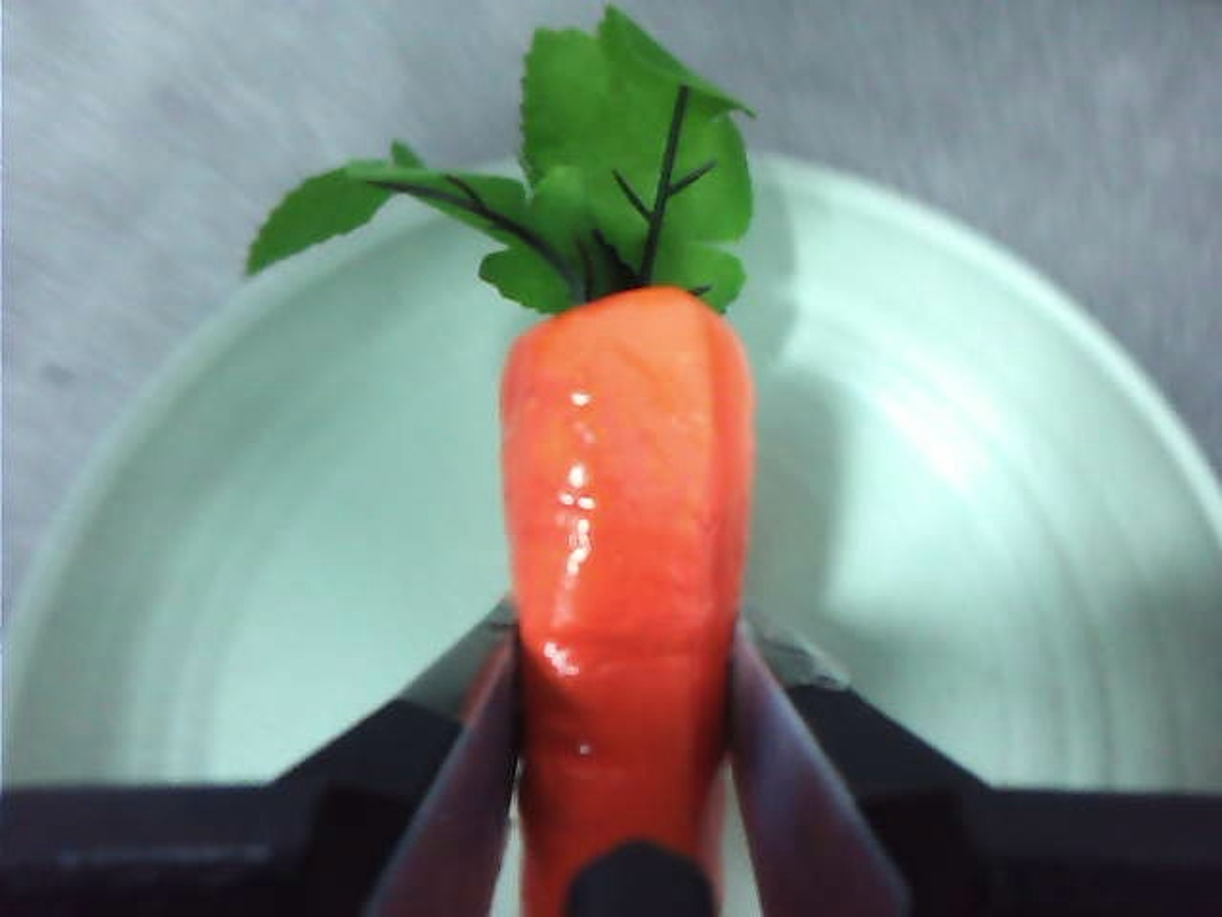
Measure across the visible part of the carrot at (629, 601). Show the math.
Physical size ≈ 3.1 cm
Endpoints: (514, 601), (739, 601)
Apparent size = 739 - 514 = 225 px
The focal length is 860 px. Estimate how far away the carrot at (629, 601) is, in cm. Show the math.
Depth = focal length * physical size / apparent size = 860 * 3.1 / 225 = 11.8 cm
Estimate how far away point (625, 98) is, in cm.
13.2
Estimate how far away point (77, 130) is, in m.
0.24
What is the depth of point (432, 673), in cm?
10.4
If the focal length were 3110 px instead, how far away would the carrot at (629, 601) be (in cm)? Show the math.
Depth = focal length * physical size / apparent size = 3110 * 3.1 / 225 = 42.8 cm
